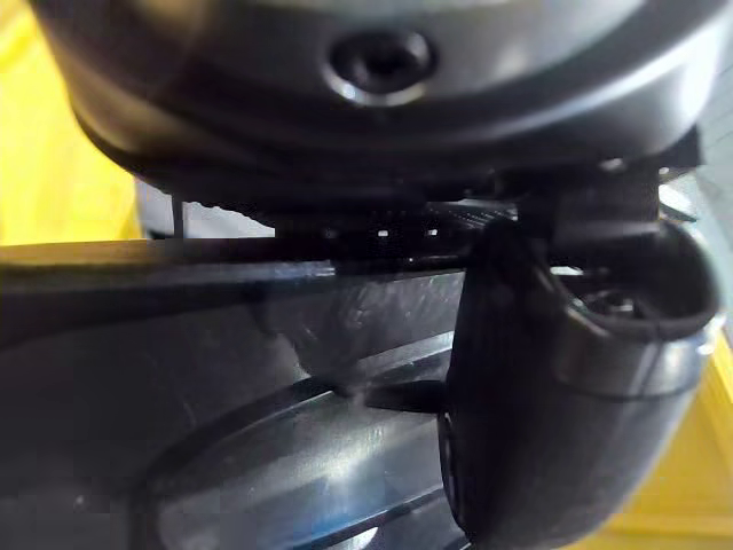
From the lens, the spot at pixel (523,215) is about 6.0cm away.
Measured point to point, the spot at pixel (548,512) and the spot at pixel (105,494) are 8.2cm apart.
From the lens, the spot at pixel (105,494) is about 6.5cm away.
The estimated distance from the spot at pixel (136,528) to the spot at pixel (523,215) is 9.8cm.
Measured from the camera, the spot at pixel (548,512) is 6.1cm away.
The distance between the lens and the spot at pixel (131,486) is 6.7cm.
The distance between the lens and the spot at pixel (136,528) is 7.0cm.
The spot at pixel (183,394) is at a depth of 6.7cm.
